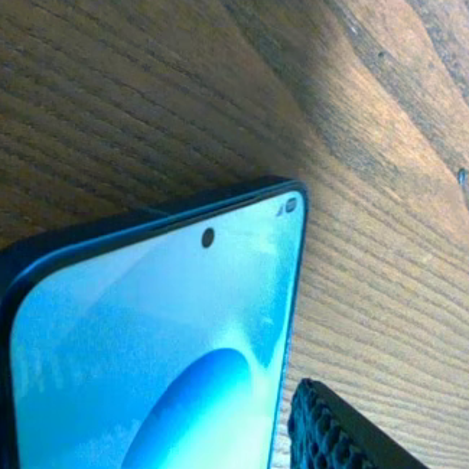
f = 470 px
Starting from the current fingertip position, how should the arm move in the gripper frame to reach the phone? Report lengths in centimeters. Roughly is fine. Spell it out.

One centimetre left, three centimetres up and one centimetre back.

